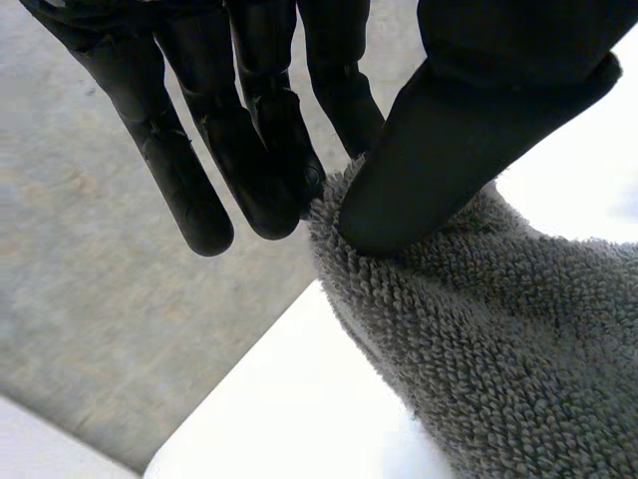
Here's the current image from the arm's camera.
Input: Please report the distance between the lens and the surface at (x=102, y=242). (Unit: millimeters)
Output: 629 mm
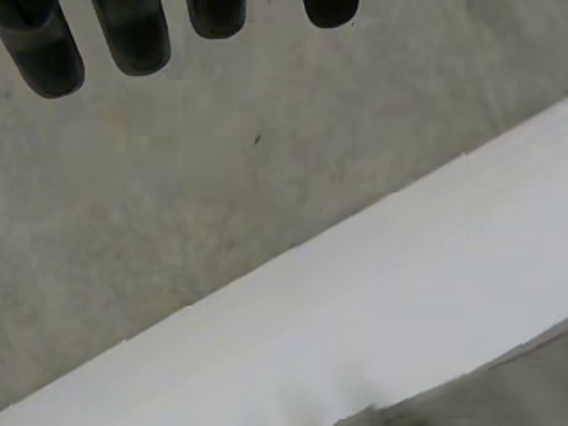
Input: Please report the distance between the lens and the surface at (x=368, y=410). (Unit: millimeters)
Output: 324 mm
